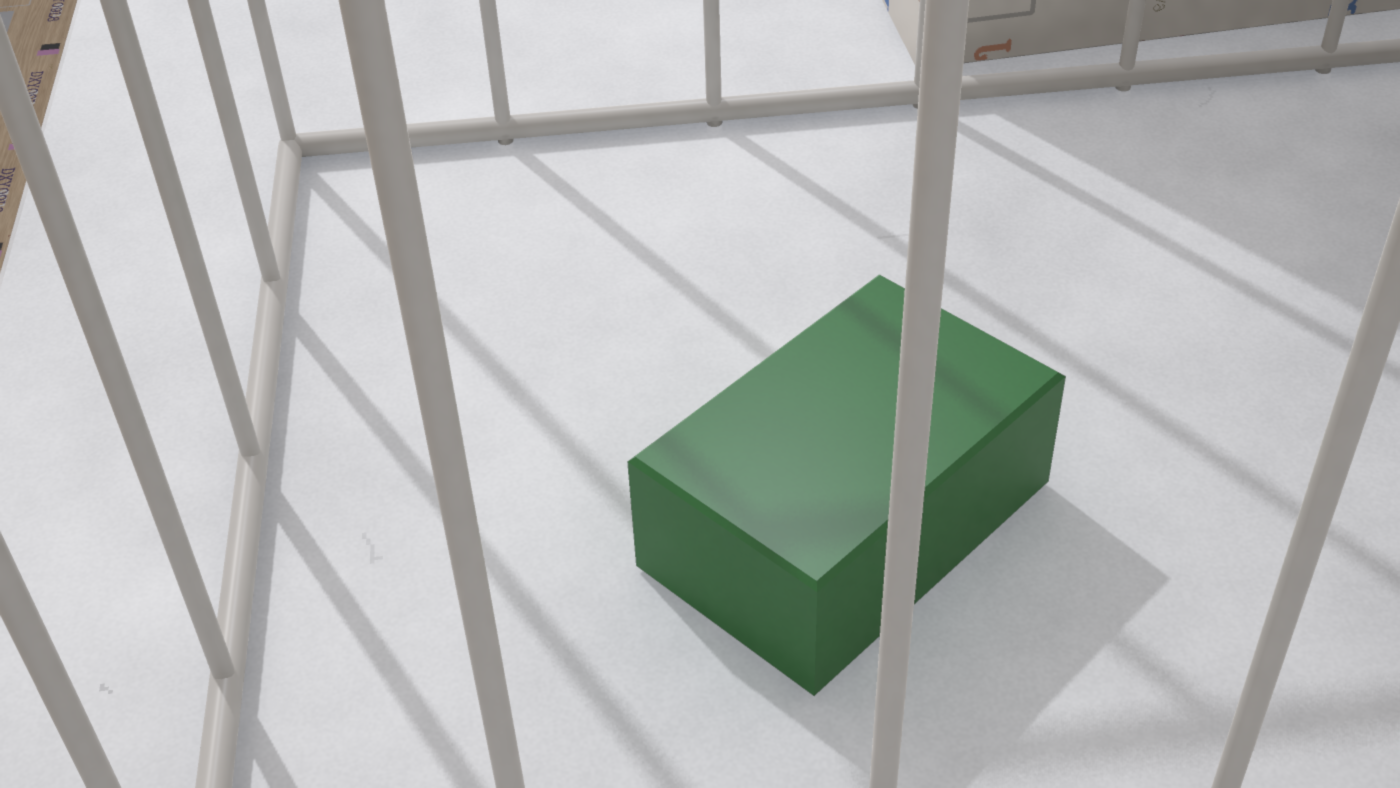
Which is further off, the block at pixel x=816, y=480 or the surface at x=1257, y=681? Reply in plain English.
Farther: the block at pixel x=816, y=480
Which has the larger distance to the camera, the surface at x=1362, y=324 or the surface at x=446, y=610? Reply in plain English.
That would be the surface at x=446, y=610.
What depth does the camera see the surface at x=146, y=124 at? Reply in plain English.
Around 23.9 cm.
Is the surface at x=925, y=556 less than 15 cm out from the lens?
No.
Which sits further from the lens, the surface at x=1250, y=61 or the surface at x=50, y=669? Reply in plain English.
The surface at x=1250, y=61, by depth.
